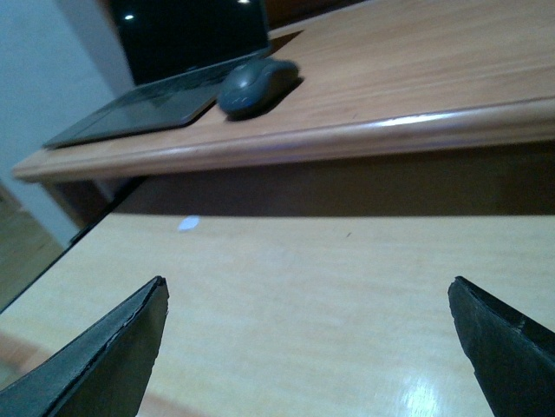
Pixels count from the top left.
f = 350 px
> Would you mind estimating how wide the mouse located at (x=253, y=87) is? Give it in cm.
4.6 centimetres
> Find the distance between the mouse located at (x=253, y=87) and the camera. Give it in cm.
31.0 centimetres
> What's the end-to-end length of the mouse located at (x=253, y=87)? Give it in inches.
3.0 inches
